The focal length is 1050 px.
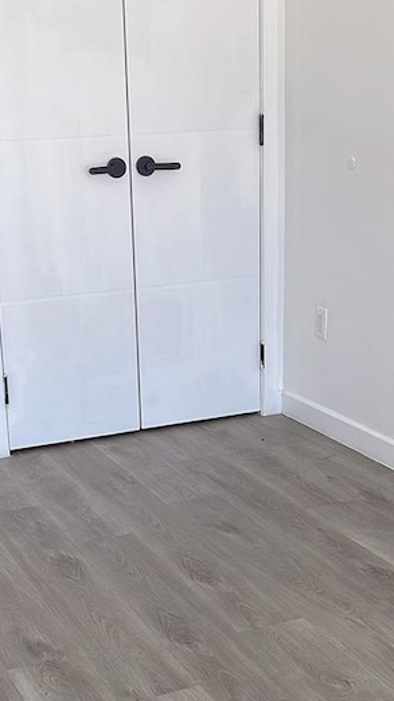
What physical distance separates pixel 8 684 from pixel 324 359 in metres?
2.03

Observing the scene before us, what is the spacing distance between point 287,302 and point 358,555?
4.86ft

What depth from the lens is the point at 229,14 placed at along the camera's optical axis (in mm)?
3882

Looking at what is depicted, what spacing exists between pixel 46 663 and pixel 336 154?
212 cm

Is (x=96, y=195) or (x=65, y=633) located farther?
(x=96, y=195)

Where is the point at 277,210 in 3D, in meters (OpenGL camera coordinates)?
(0.31, 0.53, -4.12)

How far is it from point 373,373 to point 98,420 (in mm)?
1037

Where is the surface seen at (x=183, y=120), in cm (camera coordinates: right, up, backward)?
(-5, 82, -387)

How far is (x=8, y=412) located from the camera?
3791 mm

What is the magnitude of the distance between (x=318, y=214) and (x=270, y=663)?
77.4 inches

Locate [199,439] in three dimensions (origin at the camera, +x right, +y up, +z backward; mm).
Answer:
(10, -337, -3955)

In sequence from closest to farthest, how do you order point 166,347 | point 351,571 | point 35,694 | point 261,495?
point 35,694
point 351,571
point 261,495
point 166,347

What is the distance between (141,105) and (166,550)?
165 cm

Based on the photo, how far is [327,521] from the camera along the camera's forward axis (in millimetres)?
3160

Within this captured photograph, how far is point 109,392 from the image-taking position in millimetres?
3947

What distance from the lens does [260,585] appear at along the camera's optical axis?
108 inches

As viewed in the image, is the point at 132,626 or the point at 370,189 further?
the point at 370,189

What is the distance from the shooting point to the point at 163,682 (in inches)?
90.0

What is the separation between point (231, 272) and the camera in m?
4.09

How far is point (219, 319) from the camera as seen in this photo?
161 inches

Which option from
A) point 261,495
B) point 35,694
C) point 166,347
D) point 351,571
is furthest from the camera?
point 166,347

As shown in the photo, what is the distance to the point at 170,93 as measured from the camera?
12.6ft

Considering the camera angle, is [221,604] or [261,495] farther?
[261,495]
